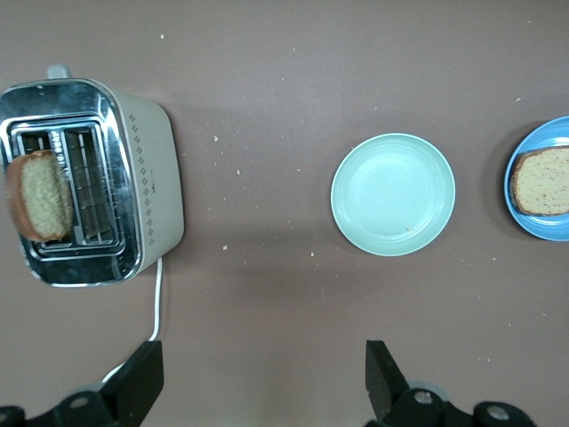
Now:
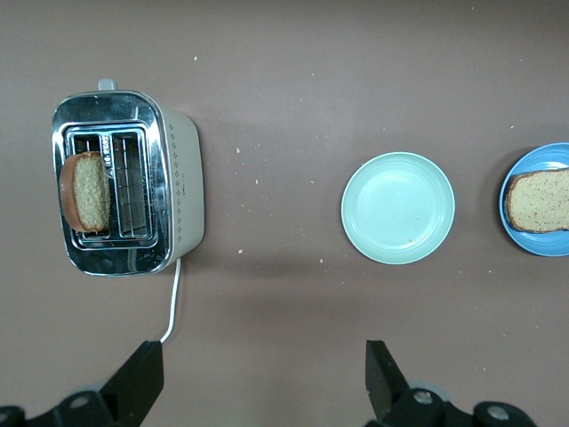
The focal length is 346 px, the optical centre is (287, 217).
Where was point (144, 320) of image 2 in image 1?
[128, 323]
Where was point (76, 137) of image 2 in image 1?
[23, 134]
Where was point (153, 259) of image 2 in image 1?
[121, 267]
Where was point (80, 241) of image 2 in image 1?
[40, 251]
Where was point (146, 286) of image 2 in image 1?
[125, 289]
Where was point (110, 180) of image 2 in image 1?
[67, 181]
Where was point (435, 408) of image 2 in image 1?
on the gripper
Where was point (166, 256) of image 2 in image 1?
[136, 262]
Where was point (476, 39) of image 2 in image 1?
[478, 0]
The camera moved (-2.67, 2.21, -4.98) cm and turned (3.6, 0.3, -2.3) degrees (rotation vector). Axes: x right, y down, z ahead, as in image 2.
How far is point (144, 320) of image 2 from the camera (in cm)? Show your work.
In image 1: (128, 323)
Lens distortion: small
Without the rotation = (128, 323) rotated by (-3.6, -0.3, 2.3) degrees = (118, 341)
Disparity in x = 118 - 144 = -26 px
Pixels from centre = 118 - 287 = -169 px
Depth = (focal length · move right - pixels from centre · move ahead) / disparity = (346 · (-2.67) - (-169) · (-4.98)) / (-26) = (-923.82 - 841.62) / (-26) = -1765.44 / (-26) = 67.9 cm
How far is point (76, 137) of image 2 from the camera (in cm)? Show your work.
In image 1: (23, 134)
Lens distortion: small
Without the rotation = (23, 134) rotated by (-3.6, -0.3, 2.3) degrees = (27, 146)
Disparity in x = 27 - 76 = -49 px
Pixels from centre = 27 - 287 = -260 px
Depth = (focal length · move right - pixels from centre · move ahead) / disparity = (346 · (-2.67) - (-260) · (-4.98)) / (-49) = (-923.82 - 1294.8) / (-49) = -2218.62 / (-49) = 45.3 cm
